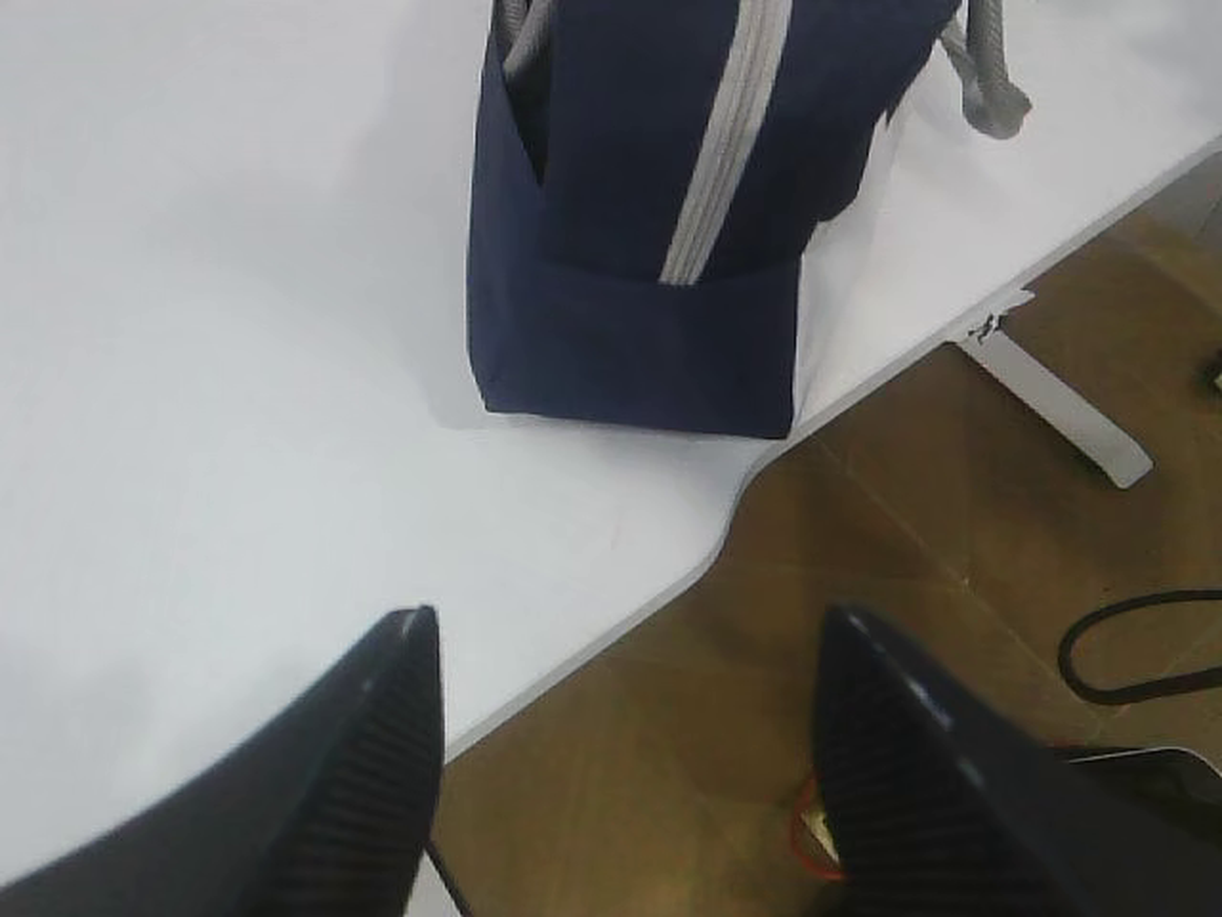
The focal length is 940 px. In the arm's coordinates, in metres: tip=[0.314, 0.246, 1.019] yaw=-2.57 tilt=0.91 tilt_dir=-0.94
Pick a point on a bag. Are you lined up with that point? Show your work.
Bag: at (669, 144)
Spot straight below the gripper: (666, 889)
Error right in the image: about 0.007 m
Error up in the image: about 0.195 m
Image right, in the arm's axes = (cos(yaw), sin(yaw)) = (cos(-2.57), sin(-2.57)) = (-0.841, -0.541)
Image up, in the arm's axes = (-sin(yaw), cos(yaw)) = (0.541, -0.841)
Move = error right * image right + error up * image up = 0.007 * (-0.841, -0.541) + 0.195 * (0.541, -0.841) = (0.100, -0.168) m
New position = tip + move = (0.314, 0.246) + (0.100, -0.168) = (0.414, 0.078) m
Length of the move = sqrt(0.100^2 + (-0.168)^2) = 0.196 m
Lined up (within 0.02 m)? 0.196 >= 0.02, so no
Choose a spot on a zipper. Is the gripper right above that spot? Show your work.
Zipper: at (749, 77)
Spot straight below the gripper: (666, 889)
Error right in the image: about 0.031 m
Error up in the image: about 0.203 m
Image right, in the arm's axes = (cos(yaw), sin(yaw)) = (cos(-2.57), sin(-2.57)) = (-0.841, -0.541)
Image up, in the arm's axes = (-sin(yaw), cos(yaw)) = (0.541, -0.841)
Move = error right * image right + error up * image up = 0.031 * (-0.841, -0.541) + 0.203 * (0.541, -0.841) = (0.084, -0.187) m
New position = tip + move = (0.314, 0.246) + (0.084, -0.187) = (0.398, 0.059) m
Length of the move = sqrt(0.084^2 + (-0.187)^2) = 0.205 m
Lined up (within 0.02 m)? 0.205 >= 0.02, so no
